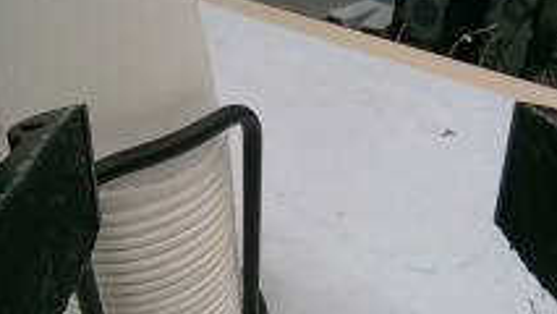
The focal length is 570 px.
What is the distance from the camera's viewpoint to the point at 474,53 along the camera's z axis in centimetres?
181.9

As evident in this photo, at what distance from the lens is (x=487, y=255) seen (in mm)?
298

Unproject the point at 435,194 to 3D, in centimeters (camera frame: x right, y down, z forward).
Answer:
(9.2, 2.3, 34.0)

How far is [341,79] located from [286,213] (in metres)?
0.170

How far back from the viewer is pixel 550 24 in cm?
178.5

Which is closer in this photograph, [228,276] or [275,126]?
[228,276]

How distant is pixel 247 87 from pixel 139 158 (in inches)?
12.06

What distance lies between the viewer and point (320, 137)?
1.283 ft

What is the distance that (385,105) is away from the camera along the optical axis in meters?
0.425

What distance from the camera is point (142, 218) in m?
0.170

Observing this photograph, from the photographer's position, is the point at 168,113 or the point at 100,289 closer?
the point at 168,113

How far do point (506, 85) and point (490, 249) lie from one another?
219mm

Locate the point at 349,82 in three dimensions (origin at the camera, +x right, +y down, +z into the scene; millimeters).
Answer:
(55, -59, 457)

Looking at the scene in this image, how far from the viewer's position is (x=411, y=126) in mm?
402

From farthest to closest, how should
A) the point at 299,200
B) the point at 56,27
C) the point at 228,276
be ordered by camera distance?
1. the point at 299,200
2. the point at 228,276
3. the point at 56,27

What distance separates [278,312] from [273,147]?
13.9 centimetres

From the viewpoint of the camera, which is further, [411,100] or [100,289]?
[411,100]

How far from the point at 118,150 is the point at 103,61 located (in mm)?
26

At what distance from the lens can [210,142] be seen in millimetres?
176

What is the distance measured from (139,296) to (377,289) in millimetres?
133

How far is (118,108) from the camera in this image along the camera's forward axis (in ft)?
0.506

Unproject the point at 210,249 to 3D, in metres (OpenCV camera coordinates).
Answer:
(-0.024, 0.032, 0.195)

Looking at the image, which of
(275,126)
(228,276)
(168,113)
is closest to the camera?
(168,113)
